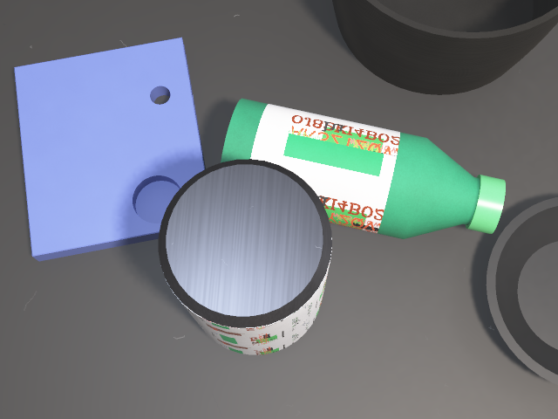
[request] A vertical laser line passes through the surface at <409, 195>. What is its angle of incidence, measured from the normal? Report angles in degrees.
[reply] 27°
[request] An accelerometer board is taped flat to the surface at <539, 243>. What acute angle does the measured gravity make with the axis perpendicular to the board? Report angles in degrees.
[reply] 42°
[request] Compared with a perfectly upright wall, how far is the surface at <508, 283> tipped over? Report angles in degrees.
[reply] 46°
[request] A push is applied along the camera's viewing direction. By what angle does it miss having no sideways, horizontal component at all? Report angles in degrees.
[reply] 17°
